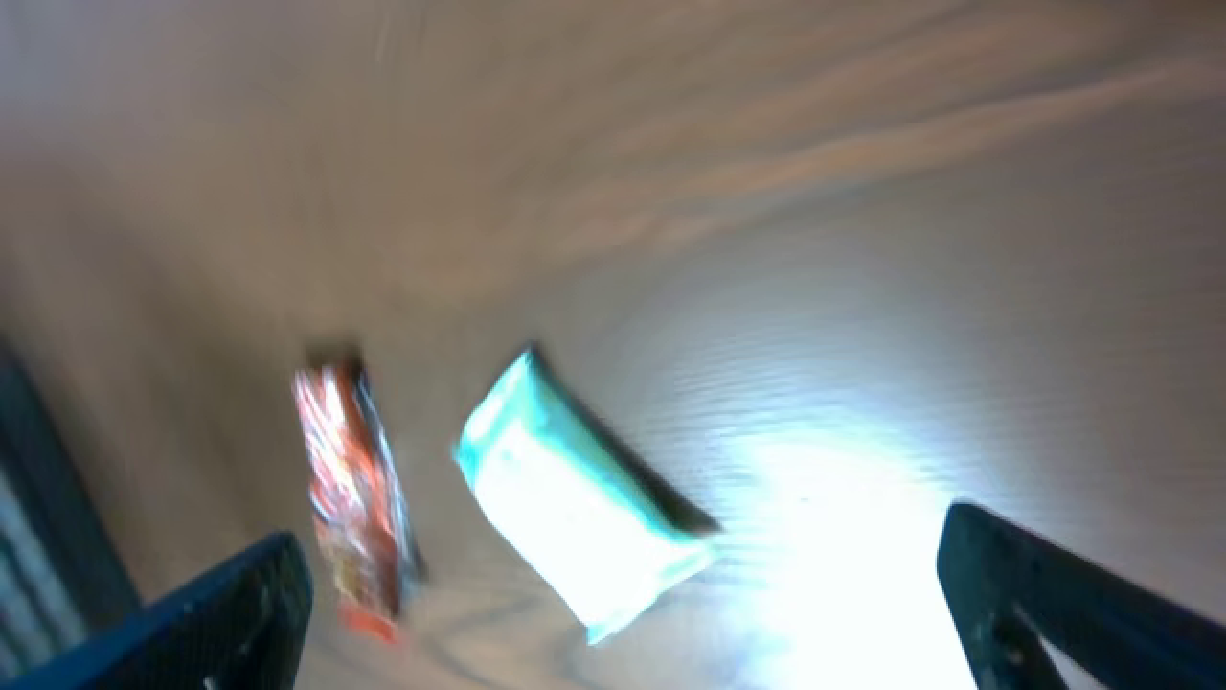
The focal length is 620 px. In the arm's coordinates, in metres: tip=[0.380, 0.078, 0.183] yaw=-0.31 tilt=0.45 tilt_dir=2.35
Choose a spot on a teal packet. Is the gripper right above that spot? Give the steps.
Teal packet: pixel (571, 508)
Where the gripper would land: (786, 335)
Error right in the image ~ -0.090 m
Error up in the image ~ -0.087 m
Image right, in the arm's axes = (cos(yaw), sin(yaw)) = (cos(-0.31), sin(-0.31)) = (0.952, -0.305)
Image up, in the arm's axes = (-sin(yaw), cos(yaw)) = (0.305, 0.952)
Move = error right * image right + error up * image up = -0.090 * (0.952, -0.305) + (-0.087) * (0.305, 0.952) = (-0.112, -0.055) m
Target = tip + move = (0.380, 0.078) + (-0.112, -0.055) = (0.268, 0.023) m
Length of the move = sqrt((-0.112)**2 + (-0.055)**2) = 0.125 m
Lined up (within 0.02 m)? 0.125 >= 0.02, so no
